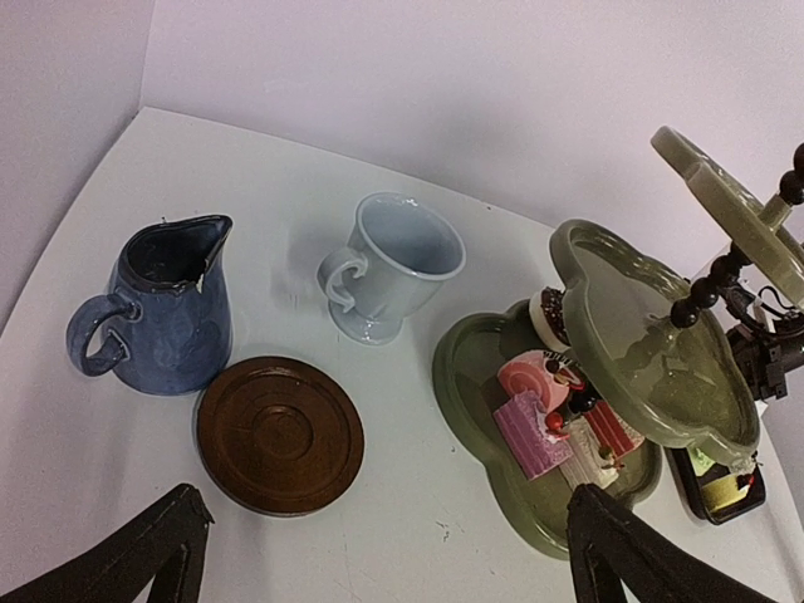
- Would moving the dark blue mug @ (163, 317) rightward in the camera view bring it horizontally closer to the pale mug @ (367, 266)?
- Yes
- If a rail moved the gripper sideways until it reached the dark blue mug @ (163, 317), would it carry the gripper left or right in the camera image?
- Left
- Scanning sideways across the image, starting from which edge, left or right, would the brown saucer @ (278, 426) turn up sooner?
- Left
